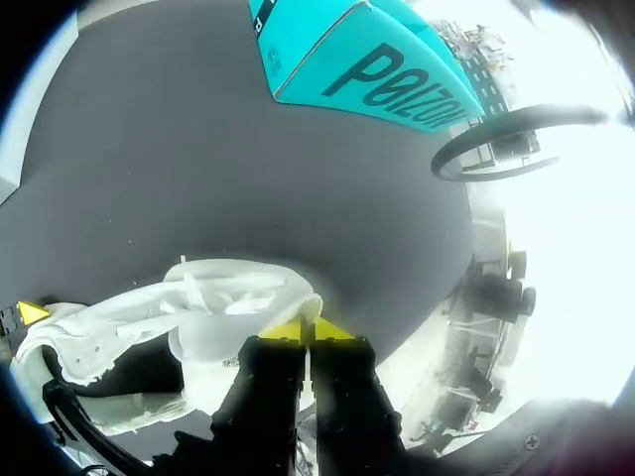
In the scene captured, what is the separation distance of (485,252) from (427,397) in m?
2.161

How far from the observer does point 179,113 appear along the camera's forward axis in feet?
0.484

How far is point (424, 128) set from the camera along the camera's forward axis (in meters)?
0.352

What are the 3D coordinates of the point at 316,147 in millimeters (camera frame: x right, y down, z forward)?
(6, -107, 227)

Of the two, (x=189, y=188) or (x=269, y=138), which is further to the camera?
(x=269, y=138)

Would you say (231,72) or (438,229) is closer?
(231,72)

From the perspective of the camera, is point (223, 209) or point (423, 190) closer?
point (223, 209)

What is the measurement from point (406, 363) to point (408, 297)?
1854mm

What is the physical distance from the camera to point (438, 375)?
208.9cm

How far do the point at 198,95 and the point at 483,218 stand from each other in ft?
8.957

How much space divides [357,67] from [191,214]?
0.696ft

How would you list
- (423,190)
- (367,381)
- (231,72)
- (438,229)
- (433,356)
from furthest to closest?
(433,356) → (438,229) → (423,190) → (231,72) → (367,381)

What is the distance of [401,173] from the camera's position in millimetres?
312

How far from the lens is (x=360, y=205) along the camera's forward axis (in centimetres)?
25.8

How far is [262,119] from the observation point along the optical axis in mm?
194

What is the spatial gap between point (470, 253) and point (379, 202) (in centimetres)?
48.1

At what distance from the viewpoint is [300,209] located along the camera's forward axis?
0.213 m

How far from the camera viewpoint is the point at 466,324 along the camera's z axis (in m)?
2.092

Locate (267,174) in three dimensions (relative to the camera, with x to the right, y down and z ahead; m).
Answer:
(-0.043, -0.064, 0.196)

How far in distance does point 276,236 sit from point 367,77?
201 millimetres

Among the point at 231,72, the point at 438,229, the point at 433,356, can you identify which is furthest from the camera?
the point at 433,356

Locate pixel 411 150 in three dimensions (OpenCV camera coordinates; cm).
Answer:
(18.9, -16.8, 33.8)

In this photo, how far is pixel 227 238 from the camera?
175 mm
